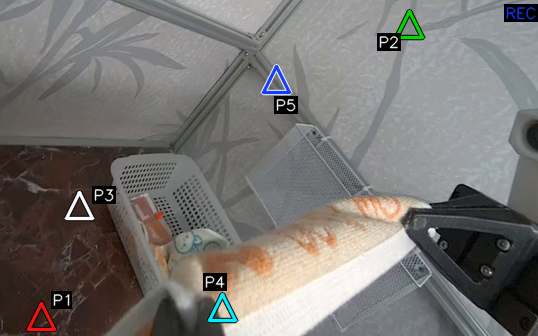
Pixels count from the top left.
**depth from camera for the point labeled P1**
548 mm or so.

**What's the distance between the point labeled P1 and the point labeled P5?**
About 689 mm.

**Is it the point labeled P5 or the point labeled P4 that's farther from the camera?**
The point labeled P5 sits farther back.

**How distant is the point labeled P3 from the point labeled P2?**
Best guess: 778 mm.

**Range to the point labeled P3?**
The depth is 705 mm.

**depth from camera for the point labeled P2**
Close to 809 mm.

